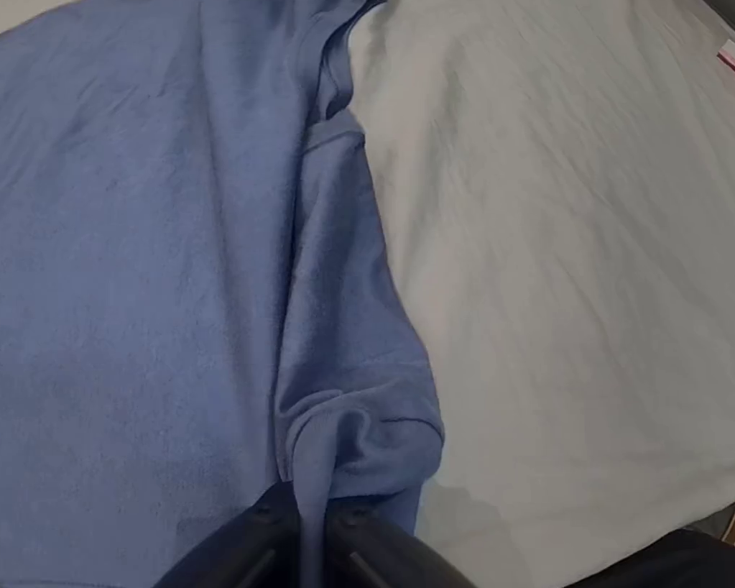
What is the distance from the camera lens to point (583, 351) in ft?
0.60

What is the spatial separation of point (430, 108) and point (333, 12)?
11.1 centimetres

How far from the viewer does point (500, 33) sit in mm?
265

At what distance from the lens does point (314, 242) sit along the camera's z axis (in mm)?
164

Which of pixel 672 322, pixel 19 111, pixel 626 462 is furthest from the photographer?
pixel 19 111

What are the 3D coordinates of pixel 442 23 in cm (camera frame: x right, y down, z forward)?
(6.2, -20.2, 26.4)

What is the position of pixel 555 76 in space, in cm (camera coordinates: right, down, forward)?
(13.5, -15.1, 24.5)

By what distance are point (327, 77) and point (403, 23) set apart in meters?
0.10

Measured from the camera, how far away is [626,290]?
7.65 inches

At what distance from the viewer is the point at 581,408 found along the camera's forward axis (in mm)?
175

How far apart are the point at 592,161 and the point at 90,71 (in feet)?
1.13

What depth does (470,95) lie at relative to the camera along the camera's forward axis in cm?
22.8

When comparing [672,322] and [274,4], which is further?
[274,4]

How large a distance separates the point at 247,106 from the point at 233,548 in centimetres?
20.1

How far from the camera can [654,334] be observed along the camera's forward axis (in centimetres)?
18.6

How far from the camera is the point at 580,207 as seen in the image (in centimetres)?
20.8

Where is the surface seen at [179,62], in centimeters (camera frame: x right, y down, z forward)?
(-11.8, -15.6, 22.4)

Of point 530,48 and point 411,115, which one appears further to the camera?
point 530,48

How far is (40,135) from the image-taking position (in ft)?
0.66

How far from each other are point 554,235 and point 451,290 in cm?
6.7

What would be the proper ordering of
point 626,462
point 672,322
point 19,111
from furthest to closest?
1. point 19,111
2. point 672,322
3. point 626,462

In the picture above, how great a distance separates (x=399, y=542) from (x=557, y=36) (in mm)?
364
